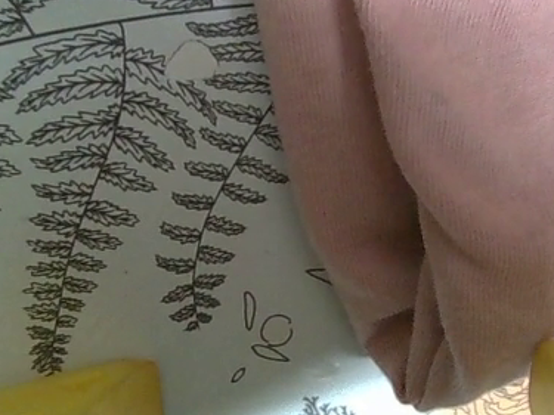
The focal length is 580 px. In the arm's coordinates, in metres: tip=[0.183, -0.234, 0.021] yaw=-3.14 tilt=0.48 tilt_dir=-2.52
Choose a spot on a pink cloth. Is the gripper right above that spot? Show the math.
Pink cloth: at (529, 6)
Spot straight below the gripper: (322, 342)
Offset right in the picture ≈ 0.030 m
Offset up in the picture ≈ 0.057 m
Picture right, in the arm's axes = (cos(yaw), sin(yaw)) = (cos(-3.14), sin(-3.14)) = (-1.000, -0.002)
Picture up, in the arm's axes = (-sin(yaw), cos(yaw)) = (0.002, -1.000)
Move = offset right × picture right + offset up × picture up = 0.030 × (-1.000, -0.002) + 0.057 × (0.002, -1.000) = (-0.030, -0.057) m
Goal = tip + move = (0.183, -0.234) + (-0.030, -0.057) = (0.153, -0.291) m
Distance to move = √((-0.030)² + (-0.057)²) = 0.064 m
Lined up (within 0.02 m)? 0.064 ≥ 0.02, so no
